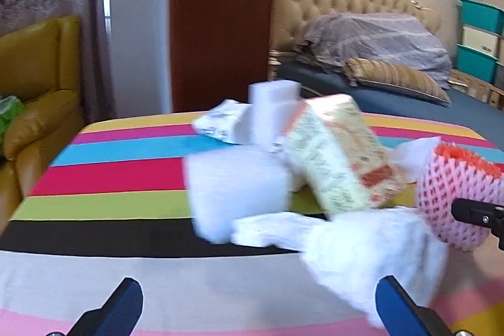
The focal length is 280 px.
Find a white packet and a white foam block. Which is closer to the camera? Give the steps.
White packet: pixel (221, 122), depth ≈ 32.8 cm
White foam block: pixel (237, 193), depth ≈ 19.4 cm
Depths: 19.4 < 32.8
Closer: white foam block
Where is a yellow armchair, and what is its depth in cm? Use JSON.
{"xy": [30, 92], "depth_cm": 96.1}
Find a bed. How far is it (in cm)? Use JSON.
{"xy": [375, 51], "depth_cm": 146.2}
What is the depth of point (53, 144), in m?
0.773
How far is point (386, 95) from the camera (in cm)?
116.3
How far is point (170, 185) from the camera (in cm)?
27.6
